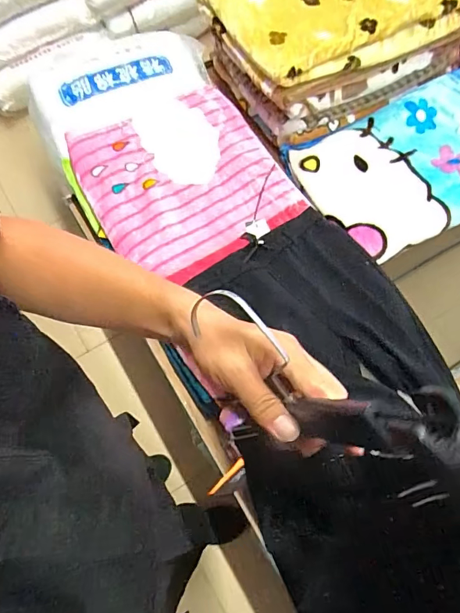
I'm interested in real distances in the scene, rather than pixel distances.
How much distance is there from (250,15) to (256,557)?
1634 millimetres

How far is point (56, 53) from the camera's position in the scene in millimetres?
1919

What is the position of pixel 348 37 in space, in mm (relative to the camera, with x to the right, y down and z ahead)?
(316, -714, 1138)

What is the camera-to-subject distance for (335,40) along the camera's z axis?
1.134 m

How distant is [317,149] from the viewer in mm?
1248

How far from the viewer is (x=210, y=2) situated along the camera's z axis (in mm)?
1260

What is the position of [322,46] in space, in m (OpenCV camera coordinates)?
(0.247, -0.686, 1.131)

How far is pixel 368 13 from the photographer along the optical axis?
3.837ft

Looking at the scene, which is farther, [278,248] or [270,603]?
[270,603]

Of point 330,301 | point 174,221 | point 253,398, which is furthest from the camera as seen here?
point 174,221

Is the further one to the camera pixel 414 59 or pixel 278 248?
pixel 414 59

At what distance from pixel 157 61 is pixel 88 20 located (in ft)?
2.336

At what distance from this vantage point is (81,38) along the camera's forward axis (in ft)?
6.225

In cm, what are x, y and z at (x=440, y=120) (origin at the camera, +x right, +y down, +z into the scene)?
(63.7, -55.8, 127.4)

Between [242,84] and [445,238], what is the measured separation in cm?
91.0

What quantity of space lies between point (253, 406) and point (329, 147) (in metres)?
1.119

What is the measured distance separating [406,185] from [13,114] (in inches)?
70.70

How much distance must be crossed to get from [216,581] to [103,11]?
2.362 meters

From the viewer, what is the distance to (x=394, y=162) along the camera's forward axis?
121.9 centimetres

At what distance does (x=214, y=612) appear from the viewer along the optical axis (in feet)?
4.249

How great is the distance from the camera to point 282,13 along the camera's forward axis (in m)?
1.261

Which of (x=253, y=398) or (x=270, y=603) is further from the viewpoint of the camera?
(x=270, y=603)

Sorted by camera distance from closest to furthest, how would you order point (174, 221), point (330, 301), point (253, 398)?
point (253, 398) < point (330, 301) < point (174, 221)
